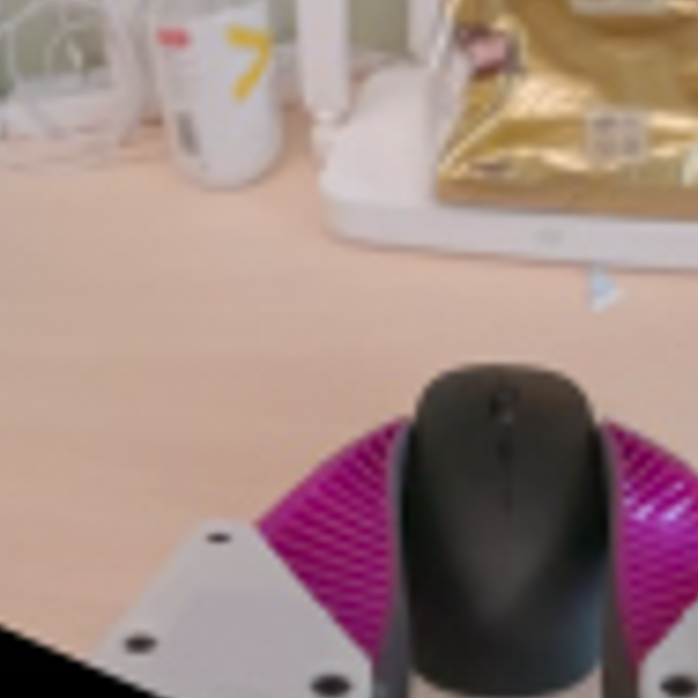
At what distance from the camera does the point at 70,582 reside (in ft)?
0.711

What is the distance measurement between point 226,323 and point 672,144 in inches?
8.32

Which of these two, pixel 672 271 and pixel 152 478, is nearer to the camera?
pixel 152 478

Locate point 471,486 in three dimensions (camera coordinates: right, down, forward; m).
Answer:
(0.024, 0.029, 0.130)

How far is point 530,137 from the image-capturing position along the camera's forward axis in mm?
254

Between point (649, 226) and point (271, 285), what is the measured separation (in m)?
0.177

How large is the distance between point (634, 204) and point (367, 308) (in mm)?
127

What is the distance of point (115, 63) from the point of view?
0.360m

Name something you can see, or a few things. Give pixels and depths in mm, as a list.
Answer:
- mouse (508, 516): 123 mm
- pale wooden desk (189, 367): 279 mm
- crinkled gold bag (627, 92): 239 mm

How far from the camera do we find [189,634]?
88 mm

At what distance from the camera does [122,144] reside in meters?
0.393

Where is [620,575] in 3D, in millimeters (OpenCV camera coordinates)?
(40, 39, 94)

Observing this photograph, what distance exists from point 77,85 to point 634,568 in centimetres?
43.6

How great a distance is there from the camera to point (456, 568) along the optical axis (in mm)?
120

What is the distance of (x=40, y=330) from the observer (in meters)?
0.297

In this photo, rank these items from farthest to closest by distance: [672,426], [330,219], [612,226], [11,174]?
[11,174], [330,219], [612,226], [672,426]

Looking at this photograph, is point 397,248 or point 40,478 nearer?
point 40,478

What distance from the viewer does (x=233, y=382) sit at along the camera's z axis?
273 mm
